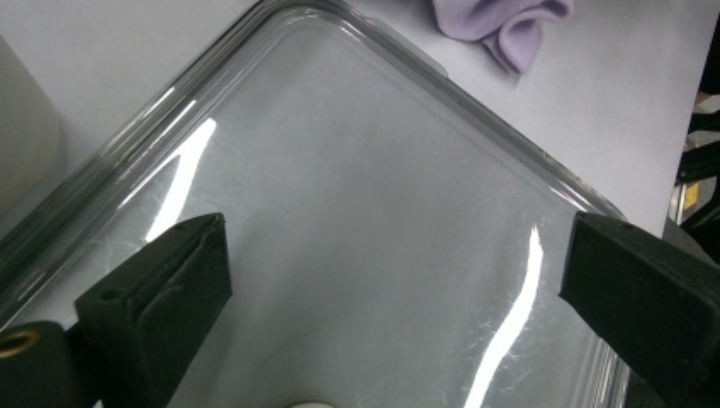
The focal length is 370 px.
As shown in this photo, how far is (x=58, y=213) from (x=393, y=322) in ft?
0.356

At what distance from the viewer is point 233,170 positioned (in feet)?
0.410

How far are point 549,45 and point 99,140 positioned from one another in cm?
20.9

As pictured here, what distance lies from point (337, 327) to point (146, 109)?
0.315 ft

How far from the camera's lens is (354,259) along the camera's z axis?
131mm

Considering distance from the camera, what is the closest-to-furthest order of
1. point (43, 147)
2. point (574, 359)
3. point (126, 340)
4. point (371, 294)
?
point (126, 340) < point (43, 147) < point (371, 294) < point (574, 359)

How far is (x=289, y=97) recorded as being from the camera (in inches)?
5.45

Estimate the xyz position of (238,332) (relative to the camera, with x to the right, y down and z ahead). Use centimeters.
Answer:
(-3.8, 3.9, 11.3)

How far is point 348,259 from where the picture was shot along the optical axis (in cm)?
13.0

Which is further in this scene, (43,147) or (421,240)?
(421,240)

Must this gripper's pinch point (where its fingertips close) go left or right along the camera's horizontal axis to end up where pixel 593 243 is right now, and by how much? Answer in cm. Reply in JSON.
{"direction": "right", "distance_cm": 3.8}

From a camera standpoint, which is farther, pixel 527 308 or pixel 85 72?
pixel 527 308

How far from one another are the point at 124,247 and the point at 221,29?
8.5cm

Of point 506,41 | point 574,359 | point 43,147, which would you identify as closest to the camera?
point 43,147

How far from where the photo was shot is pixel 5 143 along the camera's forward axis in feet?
0.277

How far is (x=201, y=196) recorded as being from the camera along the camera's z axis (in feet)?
0.393

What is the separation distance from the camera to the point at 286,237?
0.410ft

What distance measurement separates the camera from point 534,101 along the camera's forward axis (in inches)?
7.09

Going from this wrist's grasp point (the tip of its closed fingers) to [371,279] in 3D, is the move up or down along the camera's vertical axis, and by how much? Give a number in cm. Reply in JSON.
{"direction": "down", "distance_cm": 1.9}

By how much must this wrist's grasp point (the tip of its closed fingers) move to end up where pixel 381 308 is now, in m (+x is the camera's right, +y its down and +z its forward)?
(-0.002, 0.029, 0.016)

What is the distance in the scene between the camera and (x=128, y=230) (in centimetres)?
11.0

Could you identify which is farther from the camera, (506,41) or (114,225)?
(506,41)

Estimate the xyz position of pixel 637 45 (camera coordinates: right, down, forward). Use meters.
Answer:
(0.166, -0.095, 0.219)

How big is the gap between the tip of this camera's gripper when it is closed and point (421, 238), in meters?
0.032

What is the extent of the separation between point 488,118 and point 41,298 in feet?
0.561

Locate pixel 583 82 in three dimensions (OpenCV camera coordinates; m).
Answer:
(0.119, -0.065, 0.195)

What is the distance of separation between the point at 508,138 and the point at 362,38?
0.078 meters
